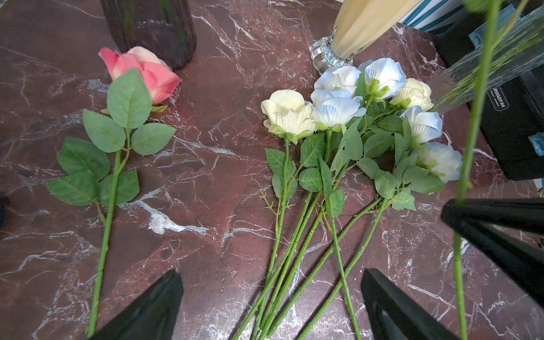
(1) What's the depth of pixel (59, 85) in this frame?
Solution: Around 23.3cm
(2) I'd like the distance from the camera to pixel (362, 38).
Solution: Around 29.9cm
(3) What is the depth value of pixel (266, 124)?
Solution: Around 28.9cm
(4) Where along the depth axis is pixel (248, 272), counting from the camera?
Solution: Around 24.4cm
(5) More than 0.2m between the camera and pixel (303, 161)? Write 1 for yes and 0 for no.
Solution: 1
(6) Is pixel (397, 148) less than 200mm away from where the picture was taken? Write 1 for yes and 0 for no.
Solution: 0
